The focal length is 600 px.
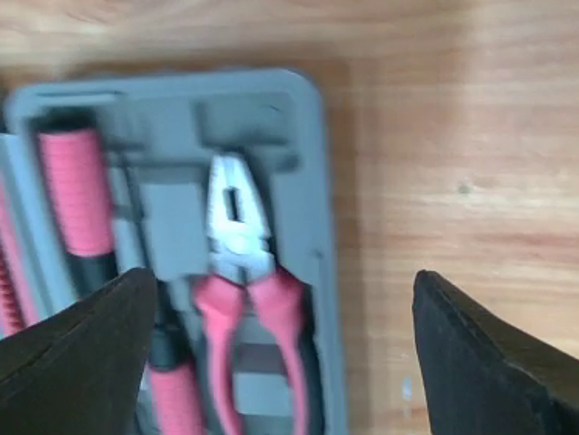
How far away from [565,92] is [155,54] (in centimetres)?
15.6

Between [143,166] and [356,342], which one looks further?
[356,342]

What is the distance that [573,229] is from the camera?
236mm

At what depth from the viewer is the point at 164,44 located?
0.23 metres

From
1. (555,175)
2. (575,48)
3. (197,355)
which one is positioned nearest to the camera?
(575,48)

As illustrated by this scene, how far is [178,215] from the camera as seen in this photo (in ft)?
0.80

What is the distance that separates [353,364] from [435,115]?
0.12m

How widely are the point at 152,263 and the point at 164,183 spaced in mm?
39

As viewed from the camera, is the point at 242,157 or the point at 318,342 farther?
the point at 318,342

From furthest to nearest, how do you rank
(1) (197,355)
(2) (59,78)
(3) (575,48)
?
(1) (197,355)
(2) (59,78)
(3) (575,48)

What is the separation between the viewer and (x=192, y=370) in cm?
27.9

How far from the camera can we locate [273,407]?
0.909 ft

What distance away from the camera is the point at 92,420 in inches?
4.28

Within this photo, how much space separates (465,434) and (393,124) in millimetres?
149

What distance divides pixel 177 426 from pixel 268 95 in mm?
163

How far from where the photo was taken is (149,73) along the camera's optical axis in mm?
241

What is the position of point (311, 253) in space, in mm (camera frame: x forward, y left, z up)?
(237, -9, -14)

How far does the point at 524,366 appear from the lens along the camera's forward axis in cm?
8.7

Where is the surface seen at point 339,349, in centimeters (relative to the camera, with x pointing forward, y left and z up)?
(25.7, -2.2, -5.6)

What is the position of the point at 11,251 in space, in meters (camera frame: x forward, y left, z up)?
(0.269, 0.123, -0.015)

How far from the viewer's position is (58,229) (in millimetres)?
255

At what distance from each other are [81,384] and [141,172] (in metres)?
0.15

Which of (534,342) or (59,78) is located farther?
(59,78)
